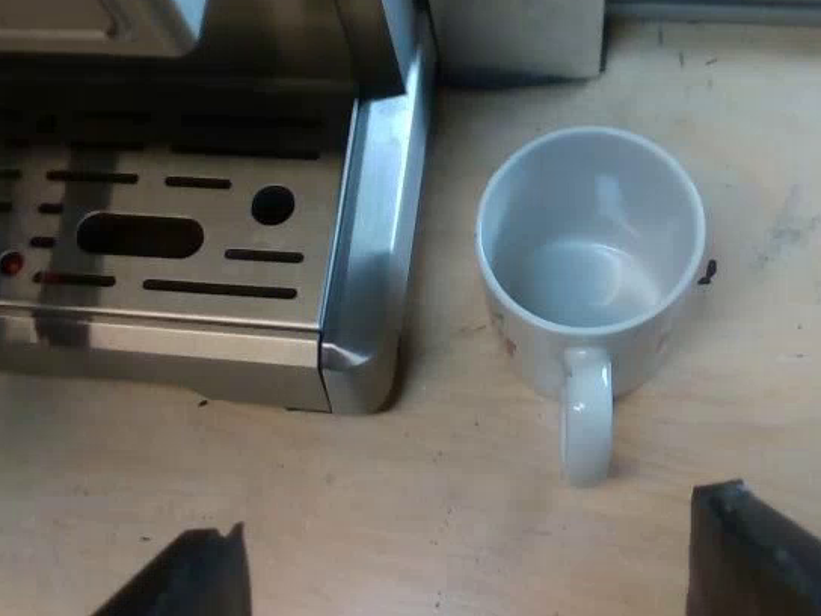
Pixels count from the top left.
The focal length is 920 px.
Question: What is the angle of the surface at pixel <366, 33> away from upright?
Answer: 1°

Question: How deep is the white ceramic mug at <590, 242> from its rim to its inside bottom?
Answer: 9.0 centimeters

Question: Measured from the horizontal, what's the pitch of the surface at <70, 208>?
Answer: 1°

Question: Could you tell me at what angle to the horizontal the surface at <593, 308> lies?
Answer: 2°

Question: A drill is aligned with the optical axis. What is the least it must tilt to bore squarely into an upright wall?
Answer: 67°

